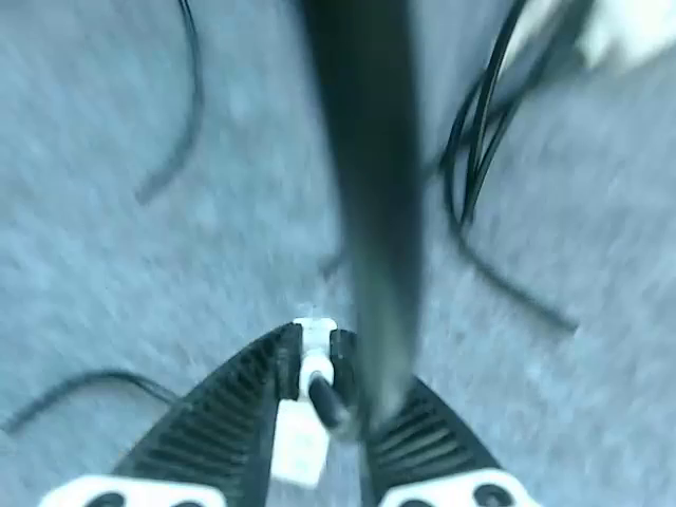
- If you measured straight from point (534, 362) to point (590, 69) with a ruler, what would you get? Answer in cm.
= 12.3
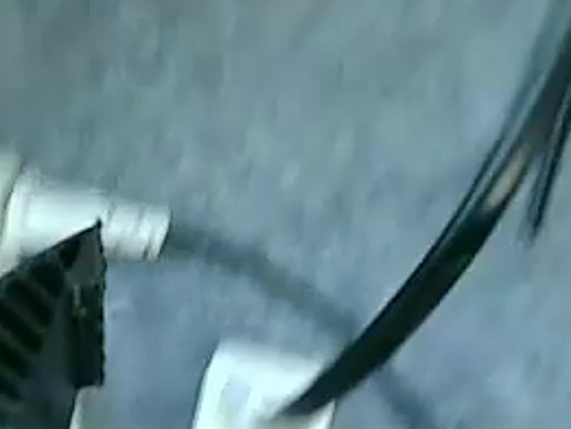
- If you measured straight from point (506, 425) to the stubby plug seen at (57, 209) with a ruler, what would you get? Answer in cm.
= 11.6
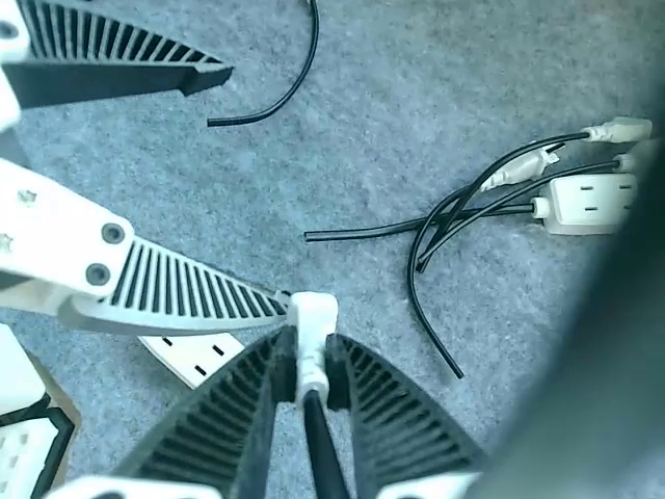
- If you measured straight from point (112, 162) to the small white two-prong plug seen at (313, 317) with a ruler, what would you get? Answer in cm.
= 19.0
